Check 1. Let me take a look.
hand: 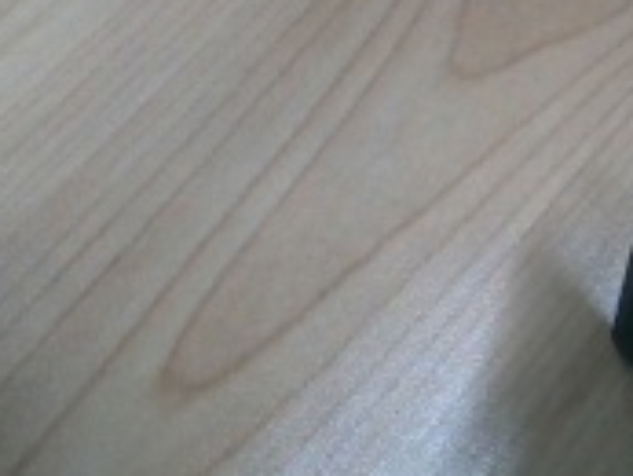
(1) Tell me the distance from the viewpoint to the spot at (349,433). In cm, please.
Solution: 9.7
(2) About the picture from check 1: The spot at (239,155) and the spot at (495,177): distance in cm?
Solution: 3.4
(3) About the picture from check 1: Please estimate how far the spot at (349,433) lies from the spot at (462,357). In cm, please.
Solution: 1.7
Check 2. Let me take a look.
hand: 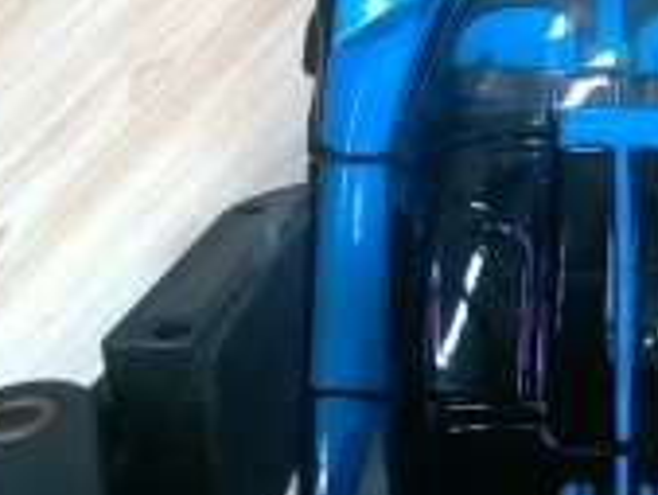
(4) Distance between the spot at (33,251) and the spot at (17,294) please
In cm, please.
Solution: 1.6
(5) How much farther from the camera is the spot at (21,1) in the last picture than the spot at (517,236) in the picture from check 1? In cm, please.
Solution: 24.9
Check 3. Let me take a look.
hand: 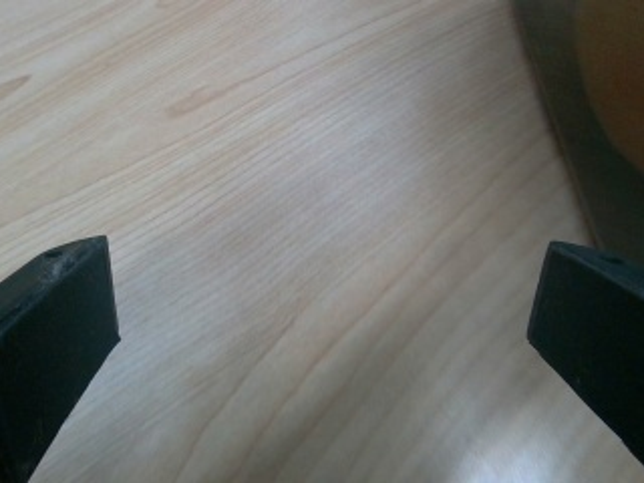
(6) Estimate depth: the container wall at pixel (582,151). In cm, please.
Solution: 17.1
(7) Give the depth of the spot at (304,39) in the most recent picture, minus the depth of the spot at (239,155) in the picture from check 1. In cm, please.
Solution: 8.0
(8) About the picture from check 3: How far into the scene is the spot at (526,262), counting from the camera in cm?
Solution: 15.0
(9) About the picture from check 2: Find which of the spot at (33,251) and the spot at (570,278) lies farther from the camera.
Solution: spot at (33,251)
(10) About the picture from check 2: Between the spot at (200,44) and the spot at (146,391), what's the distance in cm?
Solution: 27.8
